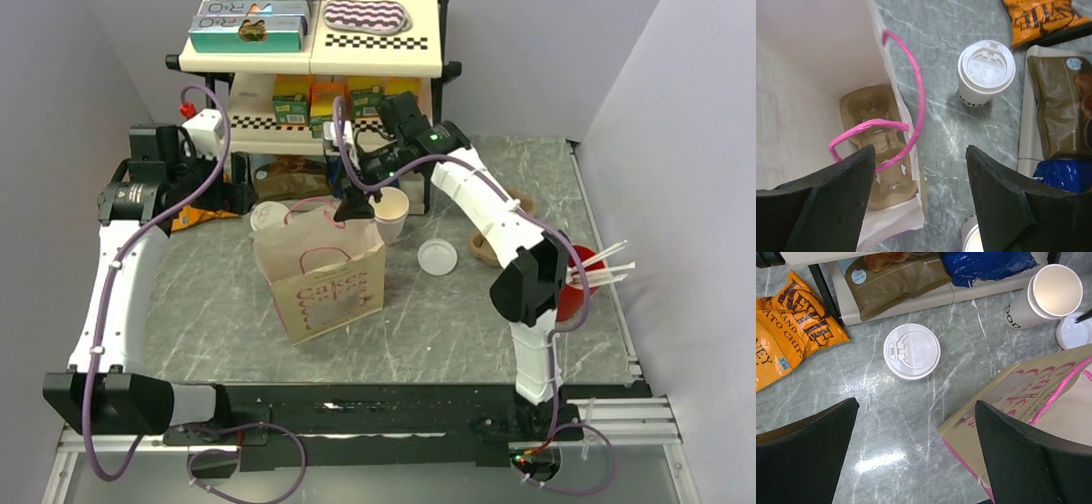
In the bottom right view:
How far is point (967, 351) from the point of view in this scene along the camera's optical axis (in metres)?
0.446

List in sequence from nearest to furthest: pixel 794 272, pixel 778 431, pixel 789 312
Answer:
pixel 778 431, pixel 789 312, pixel 794 272

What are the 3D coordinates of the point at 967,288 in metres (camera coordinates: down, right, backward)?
(-0.189, 0.092, -0.424)

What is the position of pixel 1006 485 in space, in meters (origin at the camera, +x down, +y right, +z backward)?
(0.048, 0.038, -0.093)

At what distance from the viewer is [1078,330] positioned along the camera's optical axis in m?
0.463

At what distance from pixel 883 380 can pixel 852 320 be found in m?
0.133

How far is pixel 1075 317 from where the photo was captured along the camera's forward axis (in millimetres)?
464

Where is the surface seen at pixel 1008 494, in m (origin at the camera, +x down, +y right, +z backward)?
(0.051, 0.038, -0.090)

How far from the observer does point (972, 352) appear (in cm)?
44.7

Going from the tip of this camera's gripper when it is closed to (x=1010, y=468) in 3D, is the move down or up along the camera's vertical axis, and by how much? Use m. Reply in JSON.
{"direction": "down", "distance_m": 0.021}

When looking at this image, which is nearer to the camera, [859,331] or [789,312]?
[789,312]

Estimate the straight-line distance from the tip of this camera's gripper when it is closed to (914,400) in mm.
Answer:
282

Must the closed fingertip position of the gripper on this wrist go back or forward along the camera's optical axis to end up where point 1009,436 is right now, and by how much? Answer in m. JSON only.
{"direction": "back", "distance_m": 0.060}

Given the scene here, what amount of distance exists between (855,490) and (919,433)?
0.170 metres

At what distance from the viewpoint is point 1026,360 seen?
18.02 inches

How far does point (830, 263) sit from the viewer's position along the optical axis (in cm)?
39.9

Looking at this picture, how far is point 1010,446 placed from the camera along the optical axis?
3.47 inches

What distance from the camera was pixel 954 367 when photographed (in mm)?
441

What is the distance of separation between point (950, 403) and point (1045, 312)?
238 mm

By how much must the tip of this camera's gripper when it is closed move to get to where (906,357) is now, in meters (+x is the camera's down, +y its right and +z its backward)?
(-0.051, -0.021, -0.167)

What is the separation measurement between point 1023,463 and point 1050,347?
1.559 ft

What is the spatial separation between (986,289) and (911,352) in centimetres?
24.3

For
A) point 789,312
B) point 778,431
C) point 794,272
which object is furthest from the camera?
point 794,272

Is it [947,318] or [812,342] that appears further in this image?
[947,318]

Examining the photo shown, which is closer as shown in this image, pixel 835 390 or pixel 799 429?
pixel 799 429

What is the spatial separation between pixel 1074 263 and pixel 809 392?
66.2cm

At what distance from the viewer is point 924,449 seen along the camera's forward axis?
1.398 ft
